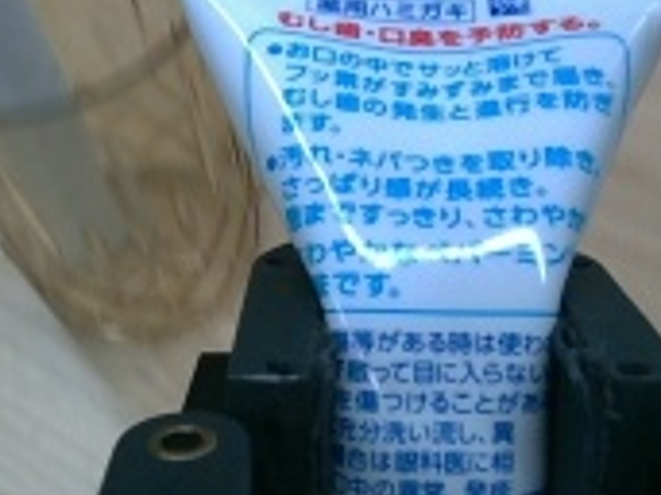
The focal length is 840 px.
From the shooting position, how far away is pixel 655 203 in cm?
25.6

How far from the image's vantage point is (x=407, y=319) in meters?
0.08

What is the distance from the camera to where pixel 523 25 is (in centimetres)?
8.7

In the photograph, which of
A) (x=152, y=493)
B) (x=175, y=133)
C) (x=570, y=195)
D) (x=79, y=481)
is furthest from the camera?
(x=79, y=481)

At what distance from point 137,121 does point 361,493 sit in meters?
0.12

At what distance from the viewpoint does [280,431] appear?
7.5cm

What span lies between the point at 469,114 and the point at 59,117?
0.11 meters

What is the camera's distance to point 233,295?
24.6 centimetres

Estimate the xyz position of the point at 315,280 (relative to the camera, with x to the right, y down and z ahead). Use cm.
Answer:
(-0.2, 0.3, 8.6)

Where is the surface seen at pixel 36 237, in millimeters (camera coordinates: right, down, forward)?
(-70, -2, 201)

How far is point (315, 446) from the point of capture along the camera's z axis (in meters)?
0.08

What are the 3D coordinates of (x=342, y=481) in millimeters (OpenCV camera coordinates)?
(1, 23, 82)

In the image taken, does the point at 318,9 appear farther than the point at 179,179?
No

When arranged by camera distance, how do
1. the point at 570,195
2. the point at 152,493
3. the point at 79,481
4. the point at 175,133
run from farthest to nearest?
1. the point at 79,481
2. the point at 175,133
3. the point at 570,195
4. the point at 152,493

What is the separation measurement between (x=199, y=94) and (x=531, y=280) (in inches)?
4.64

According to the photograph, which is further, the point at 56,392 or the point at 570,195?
the point at 56,392

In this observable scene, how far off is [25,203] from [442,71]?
13.0 centimetres

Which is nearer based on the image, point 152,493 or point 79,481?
point 152,493

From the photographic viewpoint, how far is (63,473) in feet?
0.73

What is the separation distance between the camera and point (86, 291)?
0.22 m

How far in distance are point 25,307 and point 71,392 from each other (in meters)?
0.03

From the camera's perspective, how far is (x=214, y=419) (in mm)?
73

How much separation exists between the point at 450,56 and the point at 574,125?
0.01 metres
